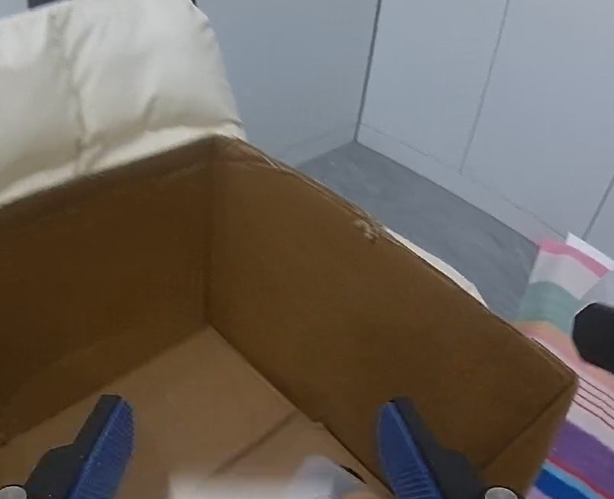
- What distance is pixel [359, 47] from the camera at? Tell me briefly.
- Its depth is about 147.7 centimeters.
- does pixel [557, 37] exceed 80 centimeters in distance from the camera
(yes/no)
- Yes.
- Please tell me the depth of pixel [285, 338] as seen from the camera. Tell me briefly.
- I'd say 38.7 centimeters.
